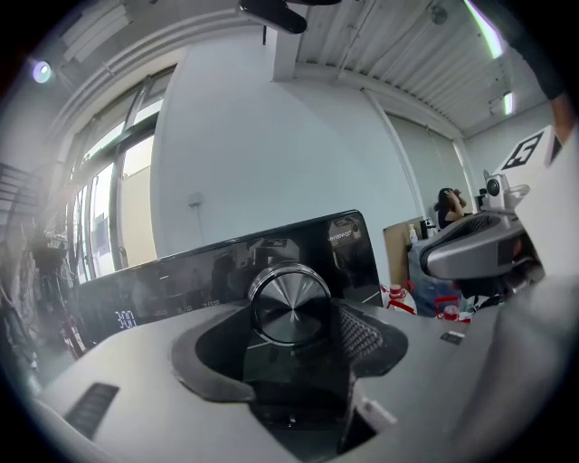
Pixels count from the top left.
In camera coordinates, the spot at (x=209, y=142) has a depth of 0.811 m.
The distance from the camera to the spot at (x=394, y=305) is 0.581 m.
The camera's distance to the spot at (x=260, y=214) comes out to 0.850 m.
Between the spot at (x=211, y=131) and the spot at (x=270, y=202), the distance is 0.744 m.
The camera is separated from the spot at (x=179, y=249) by 0.750 m.
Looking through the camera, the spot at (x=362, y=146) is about 1.033 m away.
